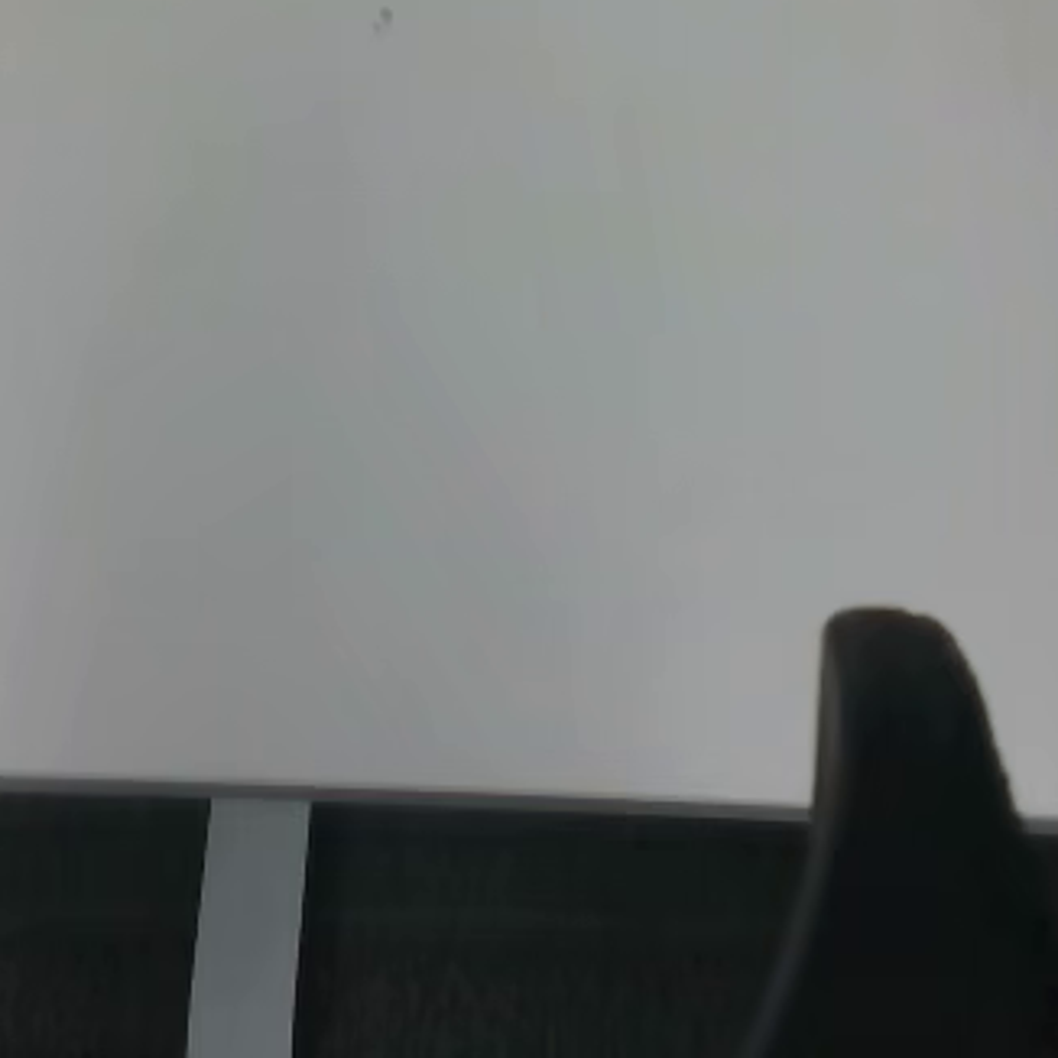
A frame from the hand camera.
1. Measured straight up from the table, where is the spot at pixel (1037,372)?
It's 0.000 m up.
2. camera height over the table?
The camera is at 0.468 m.
